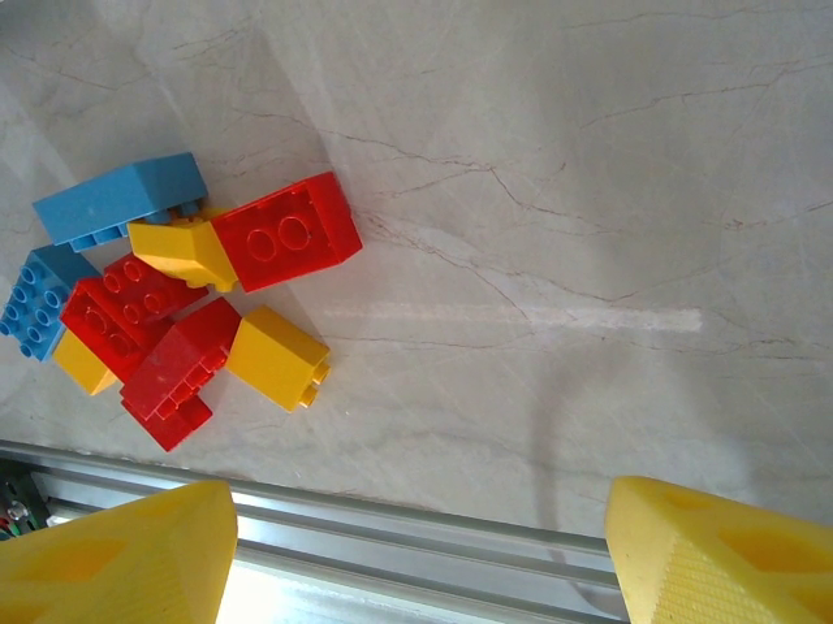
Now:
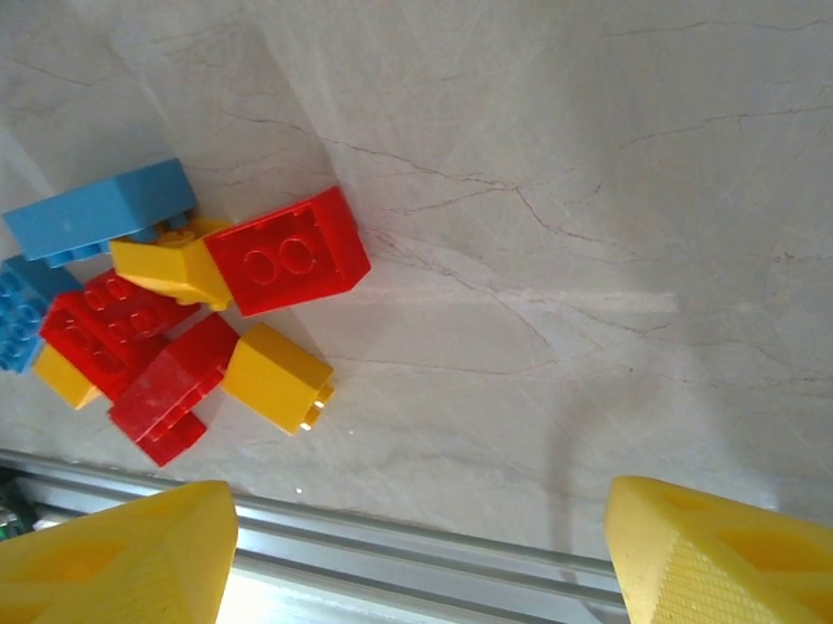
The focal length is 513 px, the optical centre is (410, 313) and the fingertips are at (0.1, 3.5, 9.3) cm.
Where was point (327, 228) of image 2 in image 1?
[320, 206]
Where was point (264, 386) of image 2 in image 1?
[265, 364]
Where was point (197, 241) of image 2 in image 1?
[205, 223]
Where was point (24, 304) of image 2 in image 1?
[48, 290]
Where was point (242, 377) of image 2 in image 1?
[245, 357]
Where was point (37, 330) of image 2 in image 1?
[58, 315]
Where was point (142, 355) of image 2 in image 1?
[153, 336]
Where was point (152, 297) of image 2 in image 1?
[165, 279]
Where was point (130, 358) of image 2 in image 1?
[142, 340]
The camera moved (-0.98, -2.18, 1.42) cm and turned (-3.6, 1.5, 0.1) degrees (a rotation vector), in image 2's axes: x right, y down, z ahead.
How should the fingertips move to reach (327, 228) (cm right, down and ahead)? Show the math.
Match in image 1: (320, 206)
Lens distortion: small
Corrected for the turn = (320, 206) rotated by (3.6, -1.5, -0.1) degrees = (304, 171)
Parallax in y = 171 - 228 = -57 px
Pixels from centre = 171 - 313 = -142 px
Depth = (focal length * move down - pixels from centre * move ahead) / parallax = (513 * (-2.18) - (-142) * 1.42) / (-57) = (-1118.34 - (-201.64)) / (-57) = -916.7 / (-57) = 16.1 cm
Right of the camera = (x - centre x) * depth / focal length = (327 - 410) * 16.1 / 513 = -2.6 cm
Down from the camera = (y - centre y) * depth / focal length = (228 - 313) * 16.1 / 513 = -2.7 cm
Offset = (right, down, depth) - fingertips = (-2.6, -2.7, 16.1) - (0.1, 3.5, 9.3) = (-2.7, -6.2, 6.8) cm
Would the fingertips close on that exact spot? no
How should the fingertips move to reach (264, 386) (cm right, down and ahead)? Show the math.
Match in image 1: (265, 364)
Lens distortion: small
Corrected for the turn = (265, 364) rotated by (3.6, -1.5, -0.1) degrees = (251, 332)
Parallax in y = 332 - 386 = -54 px
Pixels from centre = 332 - 313 = 19 px
Depth = (focal length * move down - pixels from centre * move ahead) / parallax = (513 * (-2.18) - 19 * 1.42) / (-54) = (-1118.34 - 26.98) / (-54) = -1145.32 / (-54) = 21.2 cm
Right of the camera = (x - centre x) * depth / focal length = (264 - 410) * 21.2 / 513 = -6.0 cm
Down from the camera = (y - centre y) * depth / focal length = (386 - 313) * 21.2 / 513 = 3.0 cm
Offset = (right, down, depth) - fingertips = (-6.0, 3.0, 21.2) - (0.1, 3.5, 9.3) = (-6.1, -0.5, 11.9) cm
Would the fingertips close on that exact spot? no
